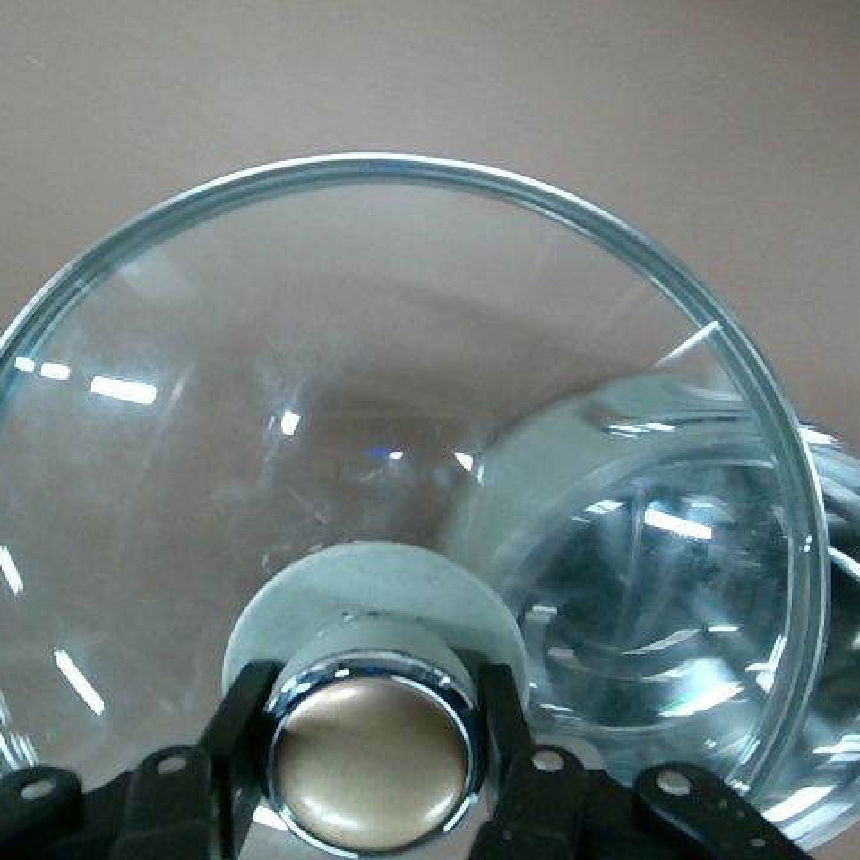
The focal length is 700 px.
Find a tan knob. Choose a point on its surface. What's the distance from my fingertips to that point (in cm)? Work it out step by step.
Where the fingertips would meet: at (375, 700), depth ≈ 16.4 cm
Tan knob: at (371, 753), depth ≈ 13.2 cm
Ahead = object depth - fingertip depth = 13.2 - 16.4 = -3.2 cm
Right of the fingertips ≈ 0.1 cm
Down from the fingertips ≈ -0.2 cm
Distance = √(ahead² + right² + down²) = √((-3.2)² + 0.1² + (-0.2)²) = 3.2 cm
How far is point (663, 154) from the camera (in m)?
0.40
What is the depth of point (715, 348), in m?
0.19
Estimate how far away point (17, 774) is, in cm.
10.8
